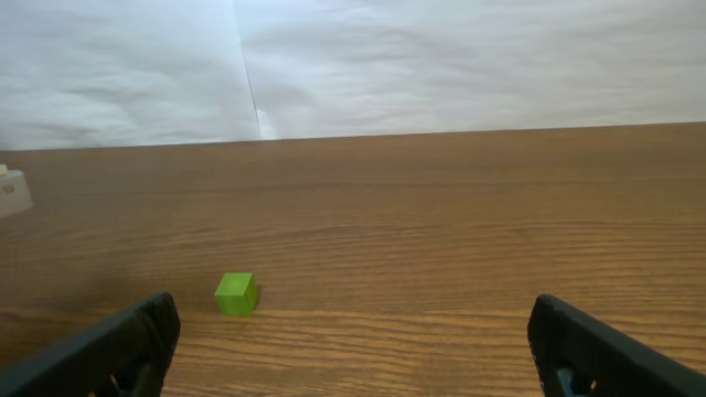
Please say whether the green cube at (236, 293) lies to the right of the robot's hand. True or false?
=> False
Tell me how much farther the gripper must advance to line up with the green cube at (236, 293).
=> About 13.8 centimetres, forward only.
